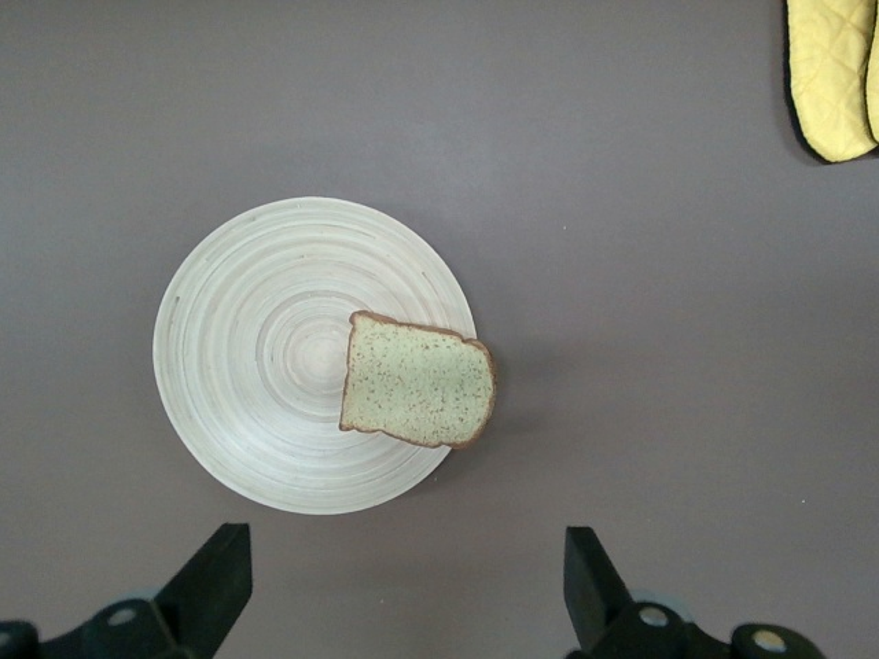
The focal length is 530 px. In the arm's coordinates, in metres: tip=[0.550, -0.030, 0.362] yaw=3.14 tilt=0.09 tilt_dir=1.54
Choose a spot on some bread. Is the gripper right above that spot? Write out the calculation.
Bread: at (419, 383)
Where the gripper would land: (433, 342)
Offset right in the picture ≈ -0.014 m
Offset up in the picture ≈ -0.038 m
Picture right, in the arm's axes = (cos(yaw), sin(yaw)) = (cos(3.14), sin(3.14)) = (-1.000, 0.002)
Picture up, in the arm's axes = (-sin(yaw), cos(yaw)) = (-0.002, -1.000)
Move = offset right · picture right + offset up · picture up = -0.014 · (-1.000, 0.002) + (-0.038) · (-0.002, -1.000) = (0.014, 0.038) m
New position = tip + move = (0.550, -0.030) + (0.014, 0.038) = (0.564, 0.008) m
Distance to move = √(0.014² + 0.038²) = 0.040 m
Lined up (within 0.02 m)? 0.040 ≥ 0.02, so no
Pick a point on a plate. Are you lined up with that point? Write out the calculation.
Plate: at (257, 305)
Where the gripper would land: (433, 342)
Offset right in the picture ≈ -0.167 m
Offset up in the picture ≈ 0.034 m
Picture right, in the arm's axes = (cos(yaw), sin(yaw)) = (cos(3.14), sin(3.14)) = (-1.000, 0.002)
Picture up, in the arm's axes = (-sin(yaw), cos(yaw)) = (-0.002, -1.000)
Move = offset right · picture right + offset up · picture up = -0.167 · (-1.000, 0.002) + 0.034 · (-0.002, -1.000) = (0.167, -0.034) m
New position = tip + move = (0.550, -0.030) + (0.167, -0.034) = (0.717, -0.064) m
Distance to move = √(0.167² + (-0.034)²) = 0.170 m
Lined up (within 0.02 m)? 0.170 ≥ 0.02, so no
